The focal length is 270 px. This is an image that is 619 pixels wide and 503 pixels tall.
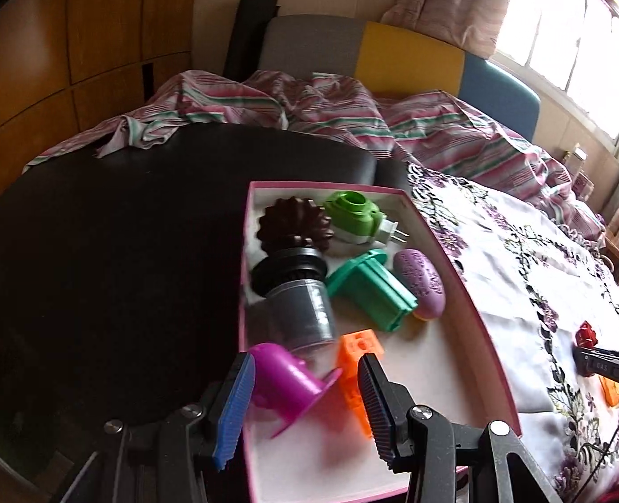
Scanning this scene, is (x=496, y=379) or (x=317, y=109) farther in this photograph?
(x=317, y=109)

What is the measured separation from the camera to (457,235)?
0.337 metres

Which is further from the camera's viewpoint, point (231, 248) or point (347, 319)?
point (231, 248)

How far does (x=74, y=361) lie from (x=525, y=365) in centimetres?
43.3

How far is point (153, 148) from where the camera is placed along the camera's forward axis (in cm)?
44.1

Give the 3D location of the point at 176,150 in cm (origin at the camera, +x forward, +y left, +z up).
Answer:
(43.2, 23.7, 18.9)

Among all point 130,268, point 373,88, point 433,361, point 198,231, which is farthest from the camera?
point 373,88

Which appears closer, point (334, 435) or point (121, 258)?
point (334, 435)

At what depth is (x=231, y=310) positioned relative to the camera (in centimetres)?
21.7

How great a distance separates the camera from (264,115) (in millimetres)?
584

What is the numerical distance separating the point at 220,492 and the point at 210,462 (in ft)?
0.365

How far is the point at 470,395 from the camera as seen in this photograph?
17.2cm

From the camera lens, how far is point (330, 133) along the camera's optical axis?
23.24 inches

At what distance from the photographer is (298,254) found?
0.187 metres

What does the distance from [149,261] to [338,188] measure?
0.224m

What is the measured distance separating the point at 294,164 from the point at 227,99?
36.9 cm

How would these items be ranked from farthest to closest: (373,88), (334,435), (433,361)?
(373,88) → (433,361) → (334,435)

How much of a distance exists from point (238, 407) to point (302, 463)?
0.300 feet

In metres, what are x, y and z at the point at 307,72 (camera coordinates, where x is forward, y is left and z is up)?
(0.875, 0.006, 0.684)

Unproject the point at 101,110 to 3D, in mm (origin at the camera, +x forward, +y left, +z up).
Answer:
(715, 776, 574)

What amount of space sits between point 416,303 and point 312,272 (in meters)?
0.094

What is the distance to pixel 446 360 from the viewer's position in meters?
0.195

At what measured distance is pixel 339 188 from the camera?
315 millimetres
